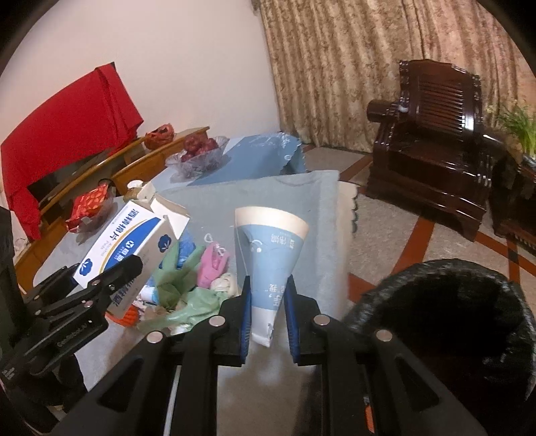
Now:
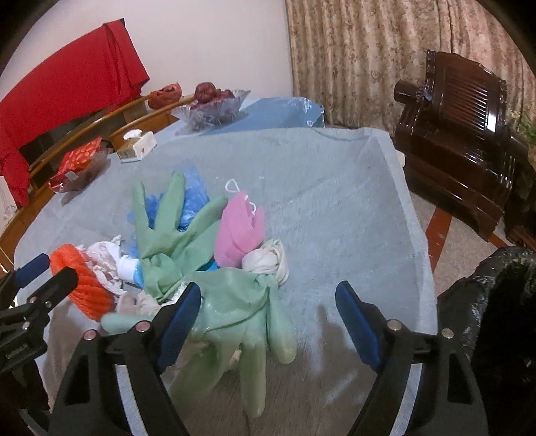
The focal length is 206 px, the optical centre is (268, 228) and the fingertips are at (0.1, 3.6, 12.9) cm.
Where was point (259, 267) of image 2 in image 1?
[218, 288]
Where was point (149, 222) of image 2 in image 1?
[159, 265]
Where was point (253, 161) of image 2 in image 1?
[229, 209]
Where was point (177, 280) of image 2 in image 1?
[178, 298]
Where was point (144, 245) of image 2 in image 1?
[157, 279]
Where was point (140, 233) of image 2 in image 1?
[154, 271]
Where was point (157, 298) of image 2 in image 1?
[167, 308]
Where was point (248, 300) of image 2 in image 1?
[209, 304]
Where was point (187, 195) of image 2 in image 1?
[181, 246]
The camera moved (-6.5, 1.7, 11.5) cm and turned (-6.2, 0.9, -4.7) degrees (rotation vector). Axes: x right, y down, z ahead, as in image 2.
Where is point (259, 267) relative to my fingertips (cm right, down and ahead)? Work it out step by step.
In image 1: (218, 288)
Lens distortion: too large to triangulate
Depth ≈ 13.9 cm
Right of the camera = (x - centre x) × depth / focal length = (259 - 268) × 13.9 / 206 = -0.6 cm
Down from the camera = (y - centre y) × depth / focal length = (267 - 228) × 13.9 / 206 = 2.6 cm
Offset = (right, down, depth) - fingertips = (-0.6, 2.6, 13.9) - (0.1, 3.6, 12.9) = (-0.7, -1.0, 1.0) cm
Between the fingers? maybe
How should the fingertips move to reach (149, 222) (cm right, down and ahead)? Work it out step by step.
In image 1: (159, 265)
Lens distortion: too large to triangulate
Depth ≈ 17.4 cm
Right of the camera ≈ -11.4 cm
Down from the camera ≈ -0.6 cm
Offset = (right, down, depth) - fingertips = (-11.4, -0.6, 17.4) - (0.1, 3.6, 12.9) = (-11.5, -4.2, 4.5) cm
Between the fingers? no
